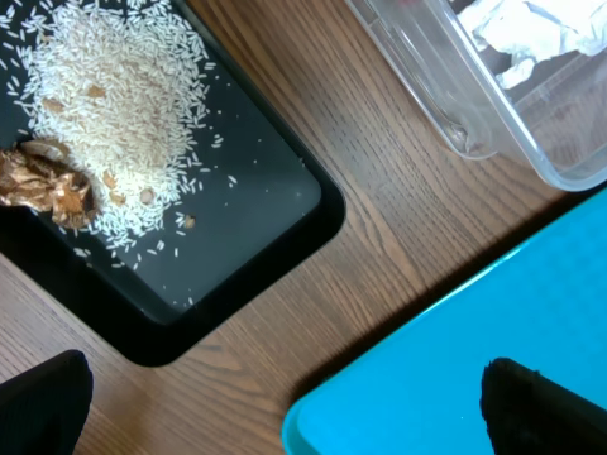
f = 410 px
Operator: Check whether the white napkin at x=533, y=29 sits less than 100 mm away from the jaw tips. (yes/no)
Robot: No
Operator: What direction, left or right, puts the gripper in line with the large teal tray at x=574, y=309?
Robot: right
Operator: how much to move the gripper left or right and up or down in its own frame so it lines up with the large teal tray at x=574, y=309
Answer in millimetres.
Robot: right: 234 and down: 134
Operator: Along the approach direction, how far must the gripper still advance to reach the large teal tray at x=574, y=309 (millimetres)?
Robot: 201
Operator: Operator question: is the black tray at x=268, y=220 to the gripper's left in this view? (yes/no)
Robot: Yes
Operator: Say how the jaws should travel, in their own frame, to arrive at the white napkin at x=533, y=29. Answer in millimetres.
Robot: right: 136, up: 72 and forward: 182
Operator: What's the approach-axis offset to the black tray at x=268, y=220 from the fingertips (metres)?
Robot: 0.197
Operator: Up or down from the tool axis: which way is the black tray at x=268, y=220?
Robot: down
